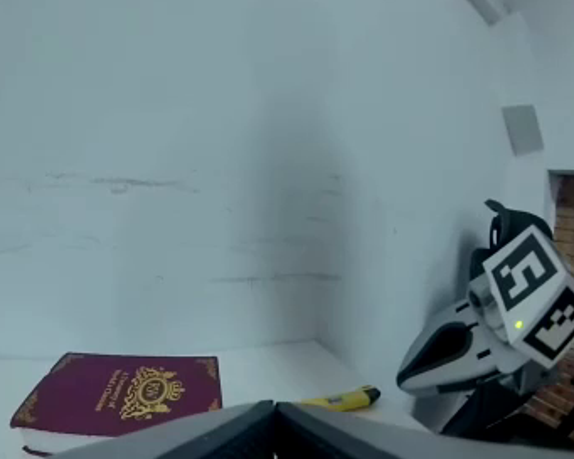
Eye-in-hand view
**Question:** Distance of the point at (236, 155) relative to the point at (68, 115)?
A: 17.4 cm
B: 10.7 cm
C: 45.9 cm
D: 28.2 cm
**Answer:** D: 28.2 cm

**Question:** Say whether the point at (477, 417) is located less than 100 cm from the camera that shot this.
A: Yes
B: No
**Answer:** A: Yes

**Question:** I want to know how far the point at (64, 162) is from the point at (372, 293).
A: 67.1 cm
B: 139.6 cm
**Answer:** A: 67.1 cm

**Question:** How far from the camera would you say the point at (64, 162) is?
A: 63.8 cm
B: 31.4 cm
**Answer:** B: 31.4 cm

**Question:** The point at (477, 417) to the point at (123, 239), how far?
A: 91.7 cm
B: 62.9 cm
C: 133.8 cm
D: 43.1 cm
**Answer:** A: 91.7 cm

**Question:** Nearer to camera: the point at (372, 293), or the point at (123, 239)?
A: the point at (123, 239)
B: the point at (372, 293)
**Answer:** A: the point at (123, 239)

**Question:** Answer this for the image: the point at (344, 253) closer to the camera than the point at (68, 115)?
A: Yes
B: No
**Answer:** B: No

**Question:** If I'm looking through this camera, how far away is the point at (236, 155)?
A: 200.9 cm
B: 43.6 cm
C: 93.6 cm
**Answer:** B: 43.6 cm

